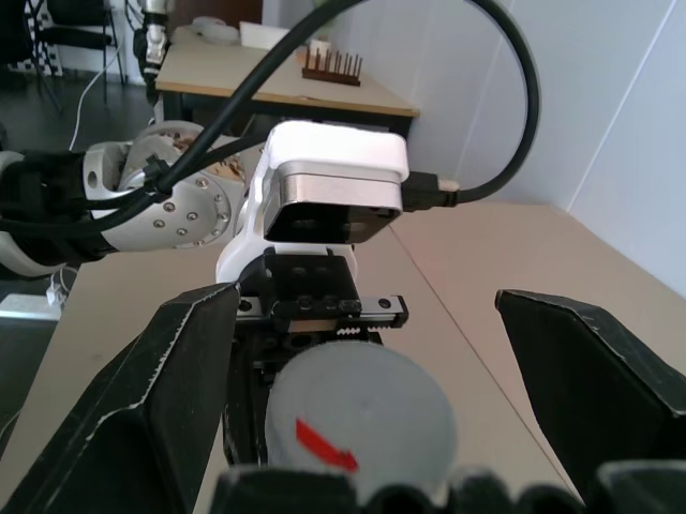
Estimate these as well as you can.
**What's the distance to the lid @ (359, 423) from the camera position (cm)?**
10.5 cm

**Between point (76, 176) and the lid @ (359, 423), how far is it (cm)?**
19.4 cm

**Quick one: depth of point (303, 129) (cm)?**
12.5 cm

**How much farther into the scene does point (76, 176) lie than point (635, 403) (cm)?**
15.2 cm

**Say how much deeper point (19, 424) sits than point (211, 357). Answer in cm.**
21.9 cm

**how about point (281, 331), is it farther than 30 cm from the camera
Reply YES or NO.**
NO

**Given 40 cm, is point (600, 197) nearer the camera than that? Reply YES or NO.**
NO

